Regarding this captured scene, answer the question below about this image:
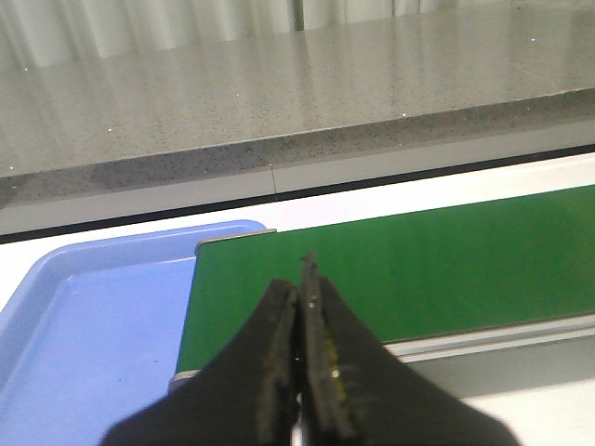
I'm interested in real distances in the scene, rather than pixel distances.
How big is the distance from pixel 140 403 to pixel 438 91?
53.7 cm

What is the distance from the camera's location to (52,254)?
52.0 centimetres

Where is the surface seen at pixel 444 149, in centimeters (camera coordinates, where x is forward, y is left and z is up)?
(61.2, -19.6, 7.1)

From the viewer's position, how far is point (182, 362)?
12.63 inches

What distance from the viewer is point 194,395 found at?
69 mm

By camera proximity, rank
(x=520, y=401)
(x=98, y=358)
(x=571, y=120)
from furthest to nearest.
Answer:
1. (x=571, y=120)
2. (x=98, y=358)
3. (x=520, y=401)

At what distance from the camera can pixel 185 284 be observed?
1.607 feet

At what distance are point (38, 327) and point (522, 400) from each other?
1.451ft

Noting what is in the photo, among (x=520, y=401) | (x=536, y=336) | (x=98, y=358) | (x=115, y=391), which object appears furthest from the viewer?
(x=98, y=358)

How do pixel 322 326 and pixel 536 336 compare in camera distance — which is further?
pixel 536 336

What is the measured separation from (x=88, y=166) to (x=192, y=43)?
2.026ft

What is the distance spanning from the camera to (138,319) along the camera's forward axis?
1.495ft

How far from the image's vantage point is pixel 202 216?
61.6 cm

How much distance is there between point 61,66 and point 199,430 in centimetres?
120.3

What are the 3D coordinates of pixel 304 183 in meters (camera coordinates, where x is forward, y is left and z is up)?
(0.622, -0.008, 0.026)

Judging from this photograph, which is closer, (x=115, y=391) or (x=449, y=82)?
(x=115, y=391)

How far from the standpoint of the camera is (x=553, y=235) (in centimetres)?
38.4

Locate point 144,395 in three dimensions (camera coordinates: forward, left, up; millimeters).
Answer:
(377, 126, -159)

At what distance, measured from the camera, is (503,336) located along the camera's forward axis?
0.313m

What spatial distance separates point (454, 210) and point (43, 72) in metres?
1.006

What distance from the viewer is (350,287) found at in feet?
1.192

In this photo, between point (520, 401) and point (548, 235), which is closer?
point (520, 401)

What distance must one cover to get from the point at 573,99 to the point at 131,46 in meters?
0.919
